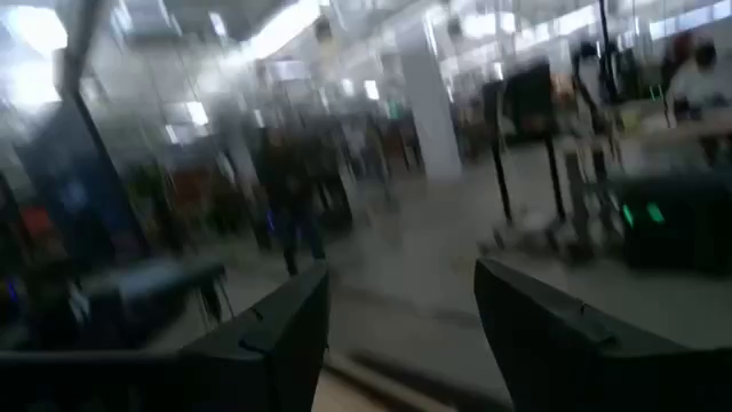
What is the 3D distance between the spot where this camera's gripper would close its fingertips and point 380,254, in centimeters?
379.6

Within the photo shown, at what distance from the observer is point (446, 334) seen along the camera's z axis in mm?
2201

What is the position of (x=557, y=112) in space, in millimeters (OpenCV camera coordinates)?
(1516, -755, 2935)

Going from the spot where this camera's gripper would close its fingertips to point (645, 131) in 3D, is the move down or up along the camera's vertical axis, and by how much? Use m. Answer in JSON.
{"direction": "up", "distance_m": 0.504}

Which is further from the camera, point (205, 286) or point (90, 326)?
point (205, 286)

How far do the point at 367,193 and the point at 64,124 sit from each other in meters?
4.551

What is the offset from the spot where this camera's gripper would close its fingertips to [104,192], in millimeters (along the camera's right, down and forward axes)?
(-707, -57, 863)

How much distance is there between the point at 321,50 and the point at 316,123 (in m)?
0.980

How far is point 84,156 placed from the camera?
3.225 ft

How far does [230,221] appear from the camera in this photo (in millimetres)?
4984

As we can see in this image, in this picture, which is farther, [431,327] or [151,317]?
[431,327]

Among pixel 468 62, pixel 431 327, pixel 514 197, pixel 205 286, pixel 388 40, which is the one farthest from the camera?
pixel 388 40

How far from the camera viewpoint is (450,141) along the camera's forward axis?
17.189ft

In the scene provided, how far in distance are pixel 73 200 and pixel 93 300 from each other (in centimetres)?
67.1

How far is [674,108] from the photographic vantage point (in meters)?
2.374

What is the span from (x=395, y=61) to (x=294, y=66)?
138.6 centimetres

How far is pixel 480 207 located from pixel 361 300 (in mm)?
2192

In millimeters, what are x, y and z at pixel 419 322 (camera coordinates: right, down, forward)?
(336, 744, 2404)

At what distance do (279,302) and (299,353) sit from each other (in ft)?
0.035

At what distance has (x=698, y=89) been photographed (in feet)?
8.173

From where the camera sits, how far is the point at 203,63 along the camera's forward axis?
184.06 inches

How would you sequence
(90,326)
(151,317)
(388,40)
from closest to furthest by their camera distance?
1. (90,326)
2. (151,317)
3. (388,40)

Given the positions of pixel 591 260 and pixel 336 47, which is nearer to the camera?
pixel 591 260

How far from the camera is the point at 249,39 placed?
488.0 centimetres

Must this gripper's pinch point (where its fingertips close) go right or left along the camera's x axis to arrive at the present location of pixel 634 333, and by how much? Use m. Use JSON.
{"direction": "right", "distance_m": 0.036}

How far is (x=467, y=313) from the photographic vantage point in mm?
2361

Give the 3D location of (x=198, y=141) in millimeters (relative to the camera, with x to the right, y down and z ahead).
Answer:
(-2165, -846, 4725)
